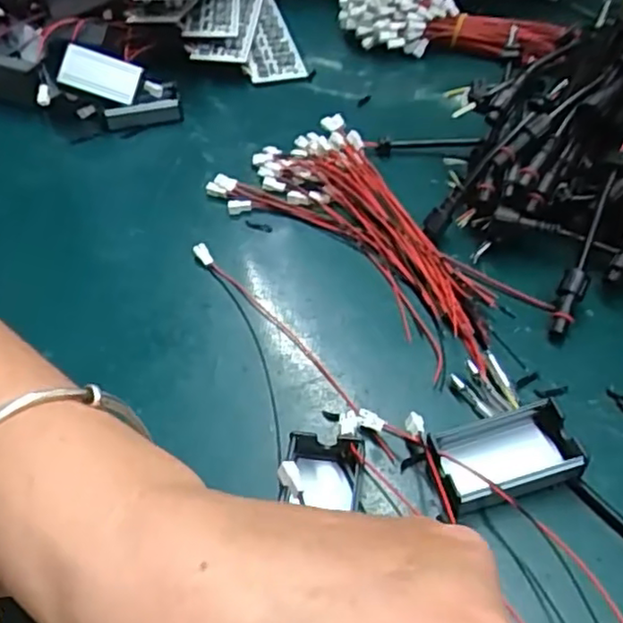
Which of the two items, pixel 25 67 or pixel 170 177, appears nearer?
pixel 170 177

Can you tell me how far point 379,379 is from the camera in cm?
29.0

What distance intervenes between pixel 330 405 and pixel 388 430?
30mm

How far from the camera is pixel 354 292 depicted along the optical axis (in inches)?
13.06

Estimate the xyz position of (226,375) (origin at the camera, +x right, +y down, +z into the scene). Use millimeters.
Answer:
(-39, 29, 300)

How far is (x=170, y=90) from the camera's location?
45.2 cm

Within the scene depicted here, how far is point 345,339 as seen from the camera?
309 millimetres

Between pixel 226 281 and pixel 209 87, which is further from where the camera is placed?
pixel 209 87

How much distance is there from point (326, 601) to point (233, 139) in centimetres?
34.8

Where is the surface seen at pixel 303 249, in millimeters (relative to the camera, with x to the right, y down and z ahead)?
(-4, -34, 356)

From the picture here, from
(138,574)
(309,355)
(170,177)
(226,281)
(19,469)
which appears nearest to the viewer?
(138,574)

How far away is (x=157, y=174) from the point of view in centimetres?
40.6

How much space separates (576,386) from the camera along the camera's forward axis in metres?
0.280

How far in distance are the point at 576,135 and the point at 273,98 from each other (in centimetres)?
22.3

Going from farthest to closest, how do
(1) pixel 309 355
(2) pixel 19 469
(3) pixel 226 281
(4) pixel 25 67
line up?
1. (4) pixel 25 67
2. (3) pixel 226 281
3. (1) pixel 309 355
4. (2) pixel 19 469

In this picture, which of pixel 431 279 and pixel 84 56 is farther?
pixel 84 56

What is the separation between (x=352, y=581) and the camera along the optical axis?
0.133 m

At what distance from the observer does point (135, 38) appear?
1.577ft

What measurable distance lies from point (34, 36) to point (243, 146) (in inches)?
7.99

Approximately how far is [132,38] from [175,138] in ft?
0.340

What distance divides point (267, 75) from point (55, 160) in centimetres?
16.2

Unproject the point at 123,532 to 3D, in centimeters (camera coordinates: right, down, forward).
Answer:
(-4.1, 4.8, 14.5)

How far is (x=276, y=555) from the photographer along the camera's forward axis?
138 mm
